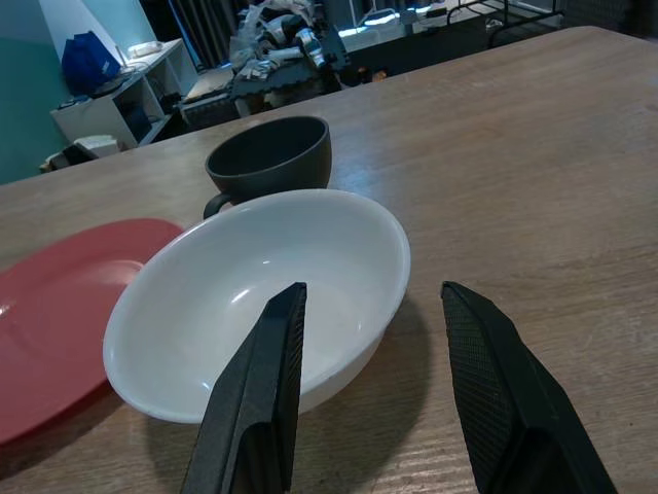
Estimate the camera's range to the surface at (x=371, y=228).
239 millimetres
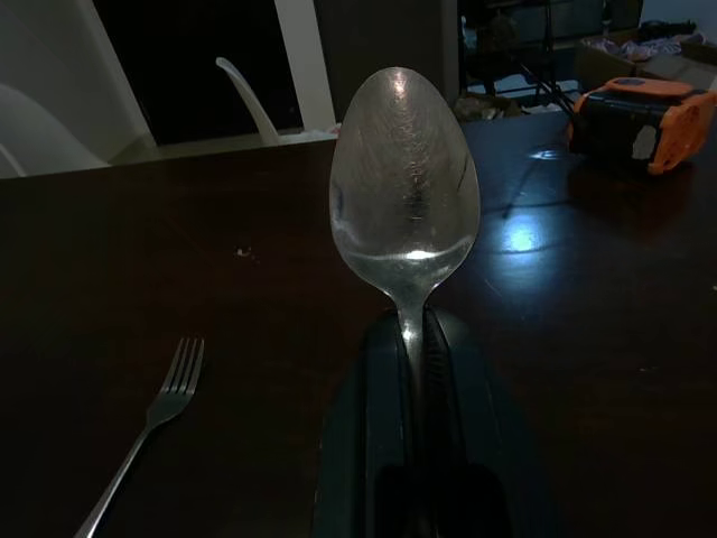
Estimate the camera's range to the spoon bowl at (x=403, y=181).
118 millimetres
